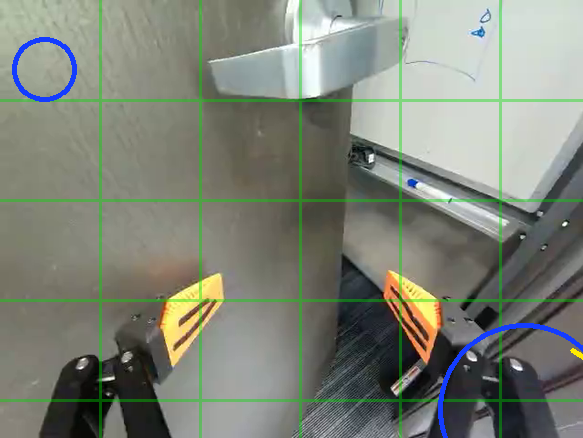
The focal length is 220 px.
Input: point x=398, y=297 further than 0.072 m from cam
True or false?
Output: true
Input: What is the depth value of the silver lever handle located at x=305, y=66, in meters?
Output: About 0.122 m.
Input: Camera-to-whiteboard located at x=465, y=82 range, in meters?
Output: 0.428 m, roughly.
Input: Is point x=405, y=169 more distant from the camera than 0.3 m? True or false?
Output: true
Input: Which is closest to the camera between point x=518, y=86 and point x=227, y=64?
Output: Going with point x=227, y=64.
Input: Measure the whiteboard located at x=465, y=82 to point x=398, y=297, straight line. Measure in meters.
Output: Close to 0.509 m.
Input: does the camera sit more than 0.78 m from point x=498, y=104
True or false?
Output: false
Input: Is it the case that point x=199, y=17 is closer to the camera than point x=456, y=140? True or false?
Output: true
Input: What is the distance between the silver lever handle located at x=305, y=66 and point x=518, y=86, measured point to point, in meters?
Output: Approximately 0.479 m.
